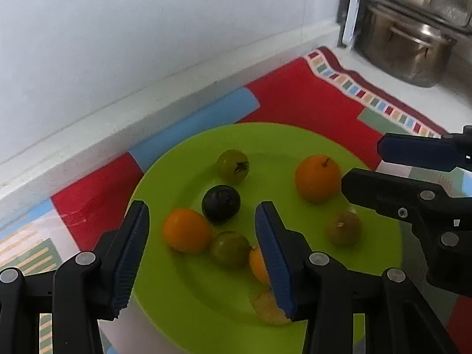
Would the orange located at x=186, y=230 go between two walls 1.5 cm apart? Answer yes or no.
no
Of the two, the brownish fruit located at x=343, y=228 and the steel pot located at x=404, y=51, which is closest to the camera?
the brownish fruit
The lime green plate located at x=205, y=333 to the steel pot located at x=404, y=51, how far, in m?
about 0.477 m
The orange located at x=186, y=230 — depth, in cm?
about 17.7 cm
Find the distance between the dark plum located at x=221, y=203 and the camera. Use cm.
about 19.5 cm
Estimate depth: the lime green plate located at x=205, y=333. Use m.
about 0.136 m
